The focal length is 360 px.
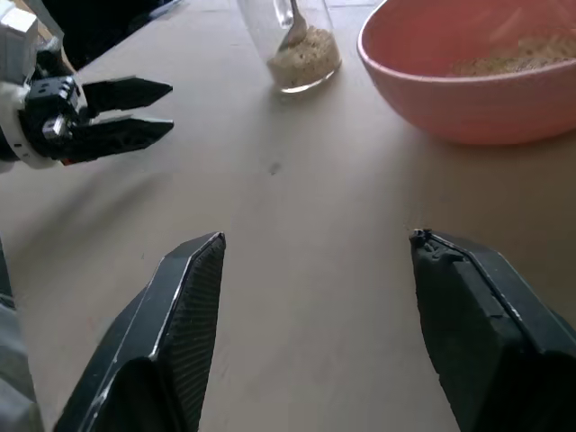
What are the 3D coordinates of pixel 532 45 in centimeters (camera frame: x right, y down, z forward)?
(14.9, -10.5, 21.3)

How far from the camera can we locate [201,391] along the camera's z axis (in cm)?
7.2

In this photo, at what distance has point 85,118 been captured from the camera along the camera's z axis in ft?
0.981

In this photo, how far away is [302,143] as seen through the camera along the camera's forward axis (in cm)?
26.9

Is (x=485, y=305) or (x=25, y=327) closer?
(x=485, y=305)

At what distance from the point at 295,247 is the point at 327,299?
4.1 cm

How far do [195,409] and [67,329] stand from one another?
0.217 meters

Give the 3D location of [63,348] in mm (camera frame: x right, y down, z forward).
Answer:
(-143, 83, 233)

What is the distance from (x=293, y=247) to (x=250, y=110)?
17.3cm

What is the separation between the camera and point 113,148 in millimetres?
288

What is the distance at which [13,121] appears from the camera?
10.16 inches

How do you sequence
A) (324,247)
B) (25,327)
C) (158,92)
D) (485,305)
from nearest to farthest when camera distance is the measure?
(485,305) < (324,247) < (25,327) < (158,92)

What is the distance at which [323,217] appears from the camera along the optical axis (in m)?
0.213

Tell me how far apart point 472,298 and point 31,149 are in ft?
1.036

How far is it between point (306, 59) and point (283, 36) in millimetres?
28

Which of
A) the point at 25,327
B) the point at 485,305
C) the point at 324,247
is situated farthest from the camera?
the point at 25,327

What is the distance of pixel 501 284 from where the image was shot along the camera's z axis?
6.4cm

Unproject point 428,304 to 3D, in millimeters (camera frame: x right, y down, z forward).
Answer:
(35, 20, 87)

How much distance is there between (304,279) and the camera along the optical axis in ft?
0.615

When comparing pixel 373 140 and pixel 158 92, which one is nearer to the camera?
pixel 373 140

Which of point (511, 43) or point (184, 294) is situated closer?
point (184, 294)

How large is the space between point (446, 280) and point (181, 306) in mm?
54

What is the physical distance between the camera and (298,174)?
24.8 centimetres
